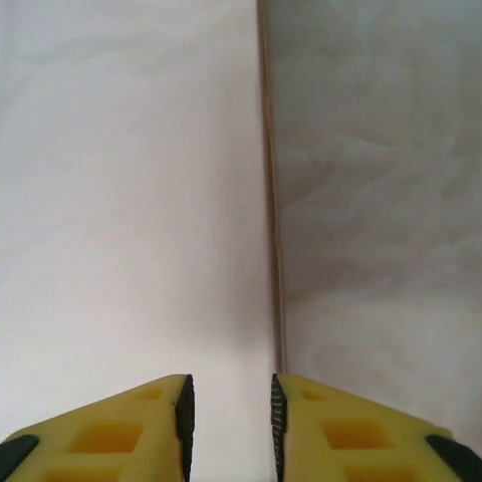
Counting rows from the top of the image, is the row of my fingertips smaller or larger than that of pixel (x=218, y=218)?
larger

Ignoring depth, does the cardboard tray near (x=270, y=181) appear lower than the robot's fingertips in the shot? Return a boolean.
false

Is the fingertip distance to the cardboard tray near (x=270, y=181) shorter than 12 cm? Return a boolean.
true

